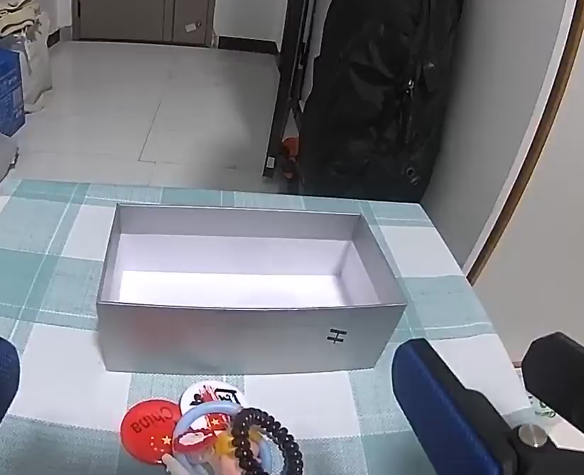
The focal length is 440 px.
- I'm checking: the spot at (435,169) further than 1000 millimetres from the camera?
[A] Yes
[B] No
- [B] No
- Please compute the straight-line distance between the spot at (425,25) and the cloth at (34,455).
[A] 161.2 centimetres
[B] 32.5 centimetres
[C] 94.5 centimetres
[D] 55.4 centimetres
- [D] 55.4 centimetres
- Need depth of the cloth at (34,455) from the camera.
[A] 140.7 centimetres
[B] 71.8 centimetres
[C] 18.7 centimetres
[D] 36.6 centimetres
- [C] 18.7 centimetres
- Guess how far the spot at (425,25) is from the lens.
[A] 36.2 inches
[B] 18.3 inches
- [B] 18.3 inches
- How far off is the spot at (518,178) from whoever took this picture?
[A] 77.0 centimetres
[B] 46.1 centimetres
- [B] 46.1 centimetres
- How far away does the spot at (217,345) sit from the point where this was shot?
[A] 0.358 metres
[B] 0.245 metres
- [B] 0.245 metres
